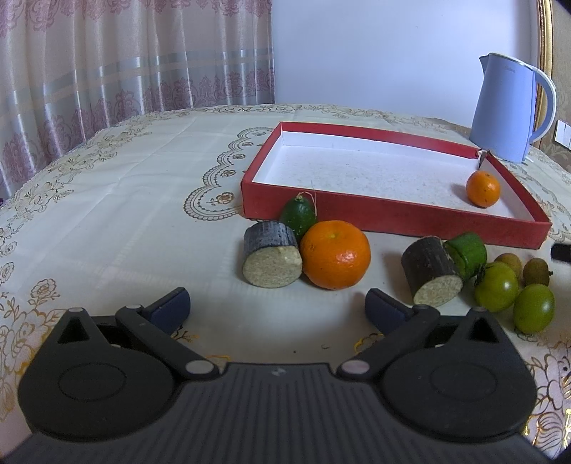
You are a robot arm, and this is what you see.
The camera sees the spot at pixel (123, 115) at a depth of 0.714 meters.
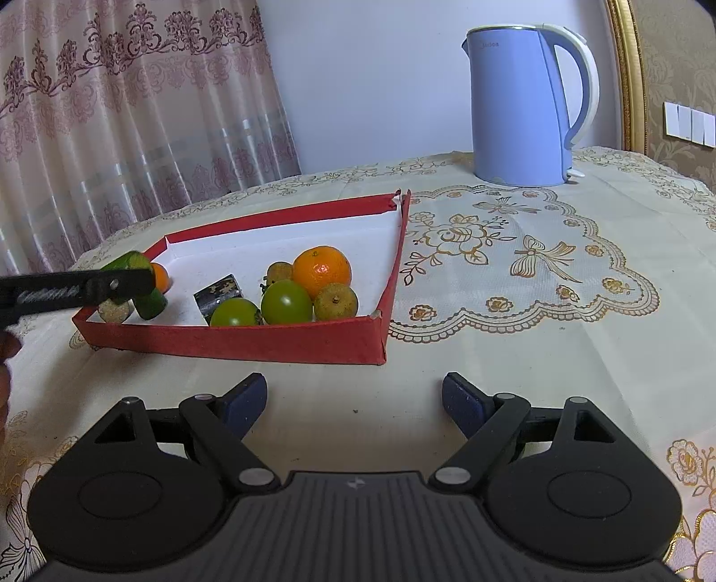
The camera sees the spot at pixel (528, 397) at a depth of 0.143 meters.
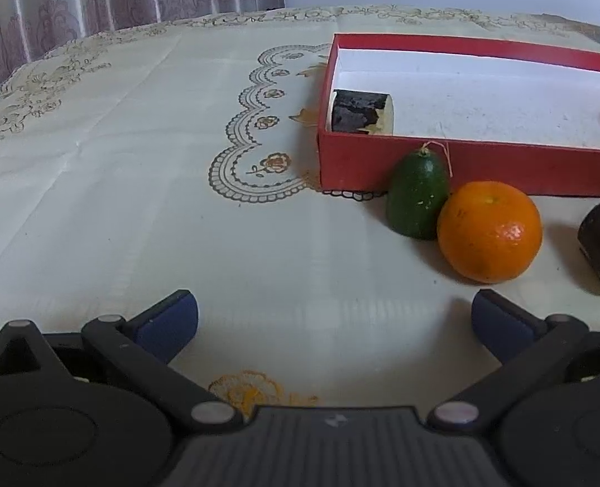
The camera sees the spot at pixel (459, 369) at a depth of 0.132 meters.
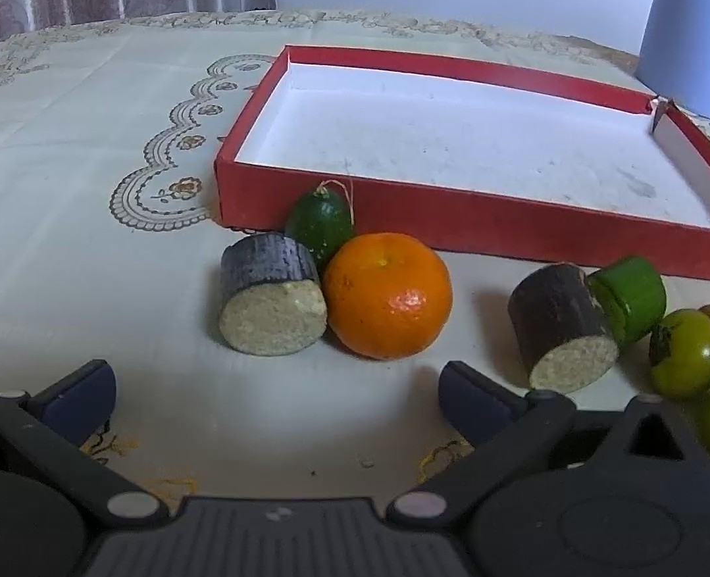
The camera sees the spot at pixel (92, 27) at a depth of 0.519 meters.
